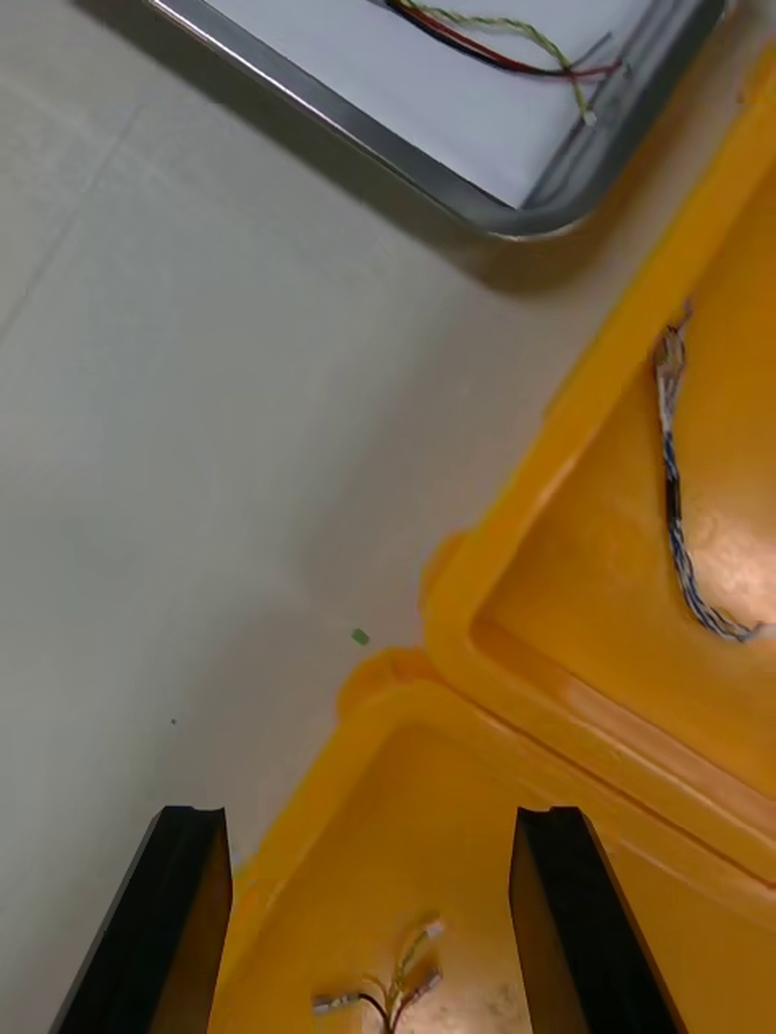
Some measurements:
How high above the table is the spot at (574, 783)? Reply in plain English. The spot at (574, 783) is 6.4 cm above the table.
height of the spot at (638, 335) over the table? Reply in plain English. The spot at (638, 335) is 6.6 cm above the table.
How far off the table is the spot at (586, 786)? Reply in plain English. The spot at (586, 786) is 6.4 cm above the table.
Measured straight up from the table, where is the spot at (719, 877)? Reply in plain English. Measured up from the table, the spot at (719, 877) is at 6.5 cm.
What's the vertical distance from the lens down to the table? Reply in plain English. The lens's height over the table is 27.0 cm.
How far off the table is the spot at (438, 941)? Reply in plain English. Measured up from the table, the spot at (438, 941) is at 0.0 cm.
